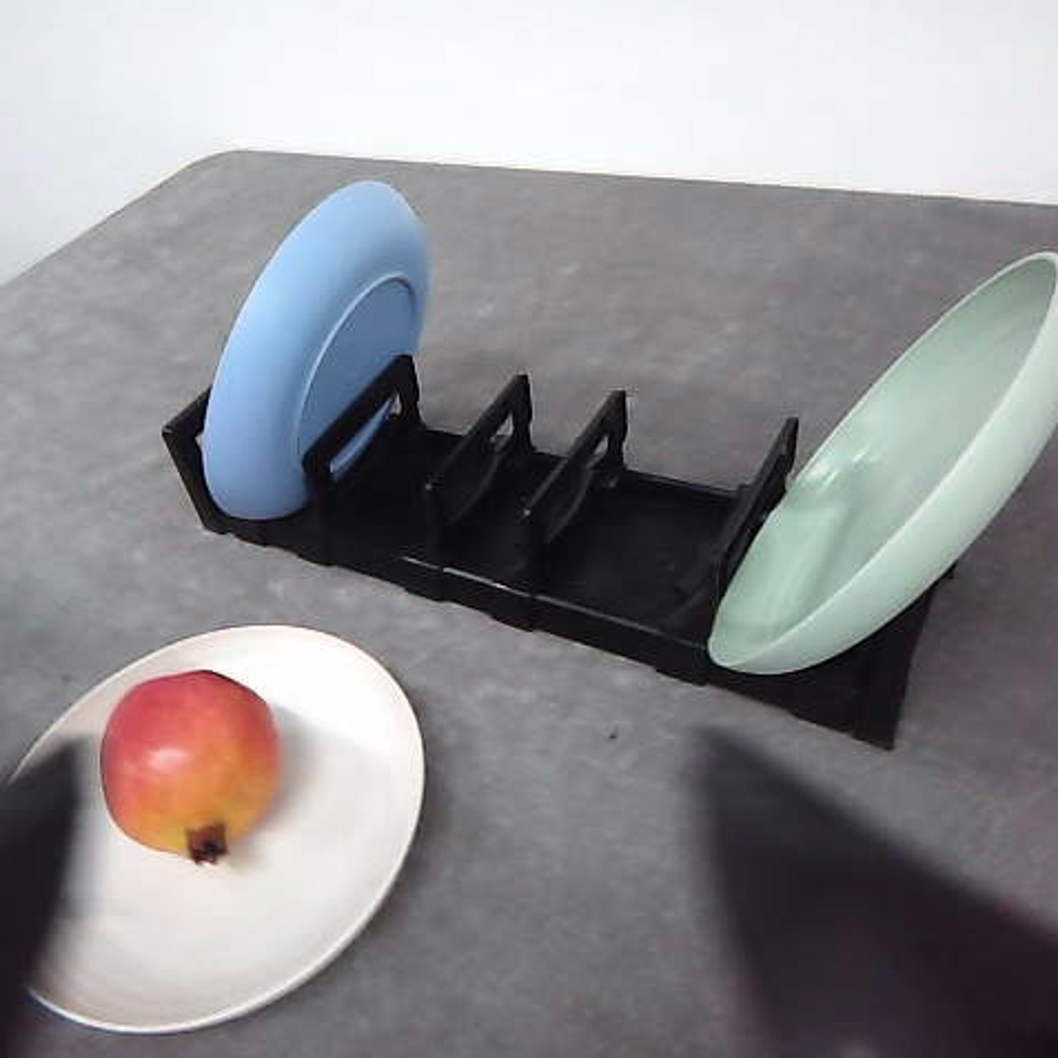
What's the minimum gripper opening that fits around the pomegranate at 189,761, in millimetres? About 75 mm, judging by the image.
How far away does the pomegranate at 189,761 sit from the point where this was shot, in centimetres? It's 41.1 cm away.
